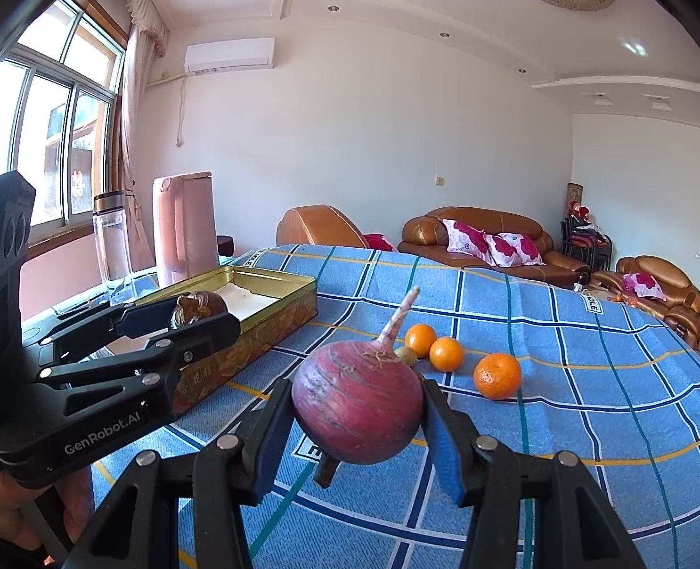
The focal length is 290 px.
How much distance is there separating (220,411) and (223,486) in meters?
0.197

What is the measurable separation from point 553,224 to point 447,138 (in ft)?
7.036

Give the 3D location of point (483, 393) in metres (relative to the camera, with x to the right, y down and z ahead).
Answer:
(0.126, 0.100, 0.238)

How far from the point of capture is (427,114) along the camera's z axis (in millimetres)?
2567

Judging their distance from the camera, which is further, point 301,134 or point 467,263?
point 301,134

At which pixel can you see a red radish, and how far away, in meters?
(357, 402), 0.087 meters

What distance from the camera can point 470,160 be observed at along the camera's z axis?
9.317 feet

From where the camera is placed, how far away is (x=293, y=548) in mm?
110

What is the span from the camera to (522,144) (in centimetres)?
294.2

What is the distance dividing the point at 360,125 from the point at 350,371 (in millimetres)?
2819

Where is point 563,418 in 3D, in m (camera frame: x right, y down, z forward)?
(0.205, 0.122, 0.198)

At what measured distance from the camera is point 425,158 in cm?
271.8

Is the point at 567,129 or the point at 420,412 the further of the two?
the point at 567,129

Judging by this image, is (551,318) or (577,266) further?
(577,266)

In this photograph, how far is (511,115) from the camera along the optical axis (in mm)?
2788

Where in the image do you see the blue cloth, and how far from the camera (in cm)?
(587, 411), 19.9 cm

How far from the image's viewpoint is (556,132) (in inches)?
118.50

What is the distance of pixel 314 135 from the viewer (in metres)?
2.379

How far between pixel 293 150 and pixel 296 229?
3.912 feet
